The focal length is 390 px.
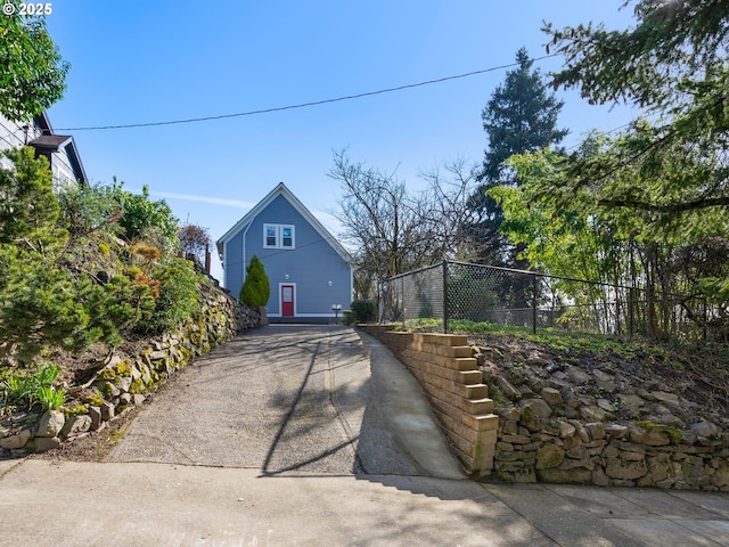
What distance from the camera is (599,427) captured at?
442 cm

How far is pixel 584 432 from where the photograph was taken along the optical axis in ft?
14.4

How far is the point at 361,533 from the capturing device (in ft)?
8.88

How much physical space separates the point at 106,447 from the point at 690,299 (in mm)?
9279

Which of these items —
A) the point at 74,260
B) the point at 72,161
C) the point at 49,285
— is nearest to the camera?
the point at 49,285

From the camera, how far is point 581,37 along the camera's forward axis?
504 centimetres

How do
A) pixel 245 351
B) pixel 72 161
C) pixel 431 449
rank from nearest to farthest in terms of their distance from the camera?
1. pixel 431 449
2. pixel 245 351
3. pixel 72 161

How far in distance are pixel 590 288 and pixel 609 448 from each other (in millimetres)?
5590

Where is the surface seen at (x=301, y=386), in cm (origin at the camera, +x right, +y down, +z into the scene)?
(-95, 170, 590)

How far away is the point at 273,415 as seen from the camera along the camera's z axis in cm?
490

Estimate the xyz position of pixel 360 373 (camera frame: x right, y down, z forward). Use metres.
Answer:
(-0.07, 1.67, 6.60)

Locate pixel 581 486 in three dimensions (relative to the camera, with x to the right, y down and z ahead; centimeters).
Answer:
(234, 229, 425)

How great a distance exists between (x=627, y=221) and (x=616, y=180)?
901 millimetres

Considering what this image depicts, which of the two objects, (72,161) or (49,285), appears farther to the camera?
(72,161)

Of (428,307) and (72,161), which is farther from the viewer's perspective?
(72,161)

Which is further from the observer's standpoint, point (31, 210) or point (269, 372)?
point (269, 372)

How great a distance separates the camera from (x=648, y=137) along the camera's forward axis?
5.34 m

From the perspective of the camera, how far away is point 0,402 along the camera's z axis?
3863 millimetres

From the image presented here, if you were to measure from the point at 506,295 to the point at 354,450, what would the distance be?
5.29 meters

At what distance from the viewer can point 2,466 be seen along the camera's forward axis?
329cm

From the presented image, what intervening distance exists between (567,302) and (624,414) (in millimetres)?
6594

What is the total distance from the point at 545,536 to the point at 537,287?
5.22 m

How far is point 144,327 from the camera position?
5934 millimetres
